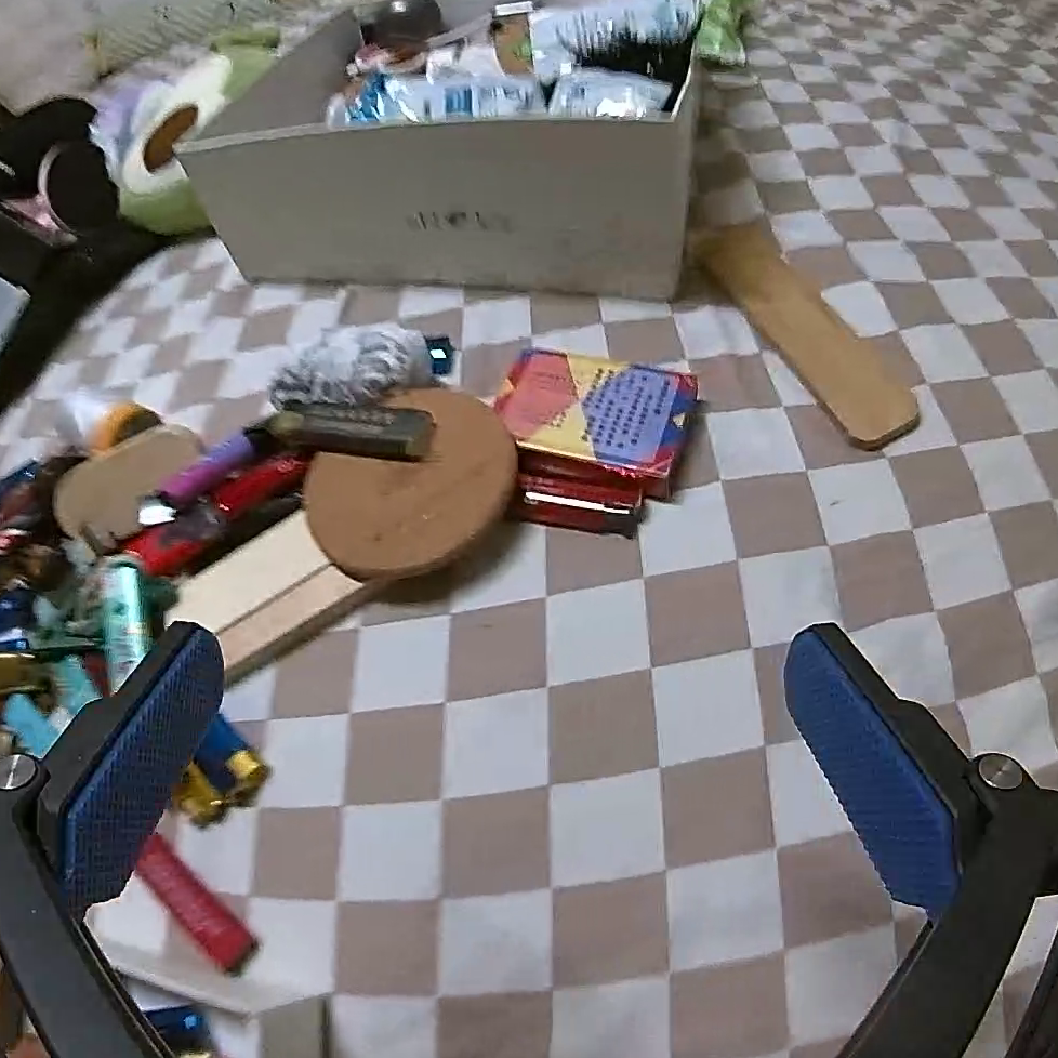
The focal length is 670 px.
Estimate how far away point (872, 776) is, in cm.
7.4
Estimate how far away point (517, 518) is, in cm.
28.3
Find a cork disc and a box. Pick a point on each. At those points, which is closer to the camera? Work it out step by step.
Cork disc: at (389, 520), depth ≈ 26.9 cm
Box: at (491, 202), depth ≈ 33.5 cm
Comparison: 26.9 < 33.5
Answer: cork disc
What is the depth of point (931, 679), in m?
0.20
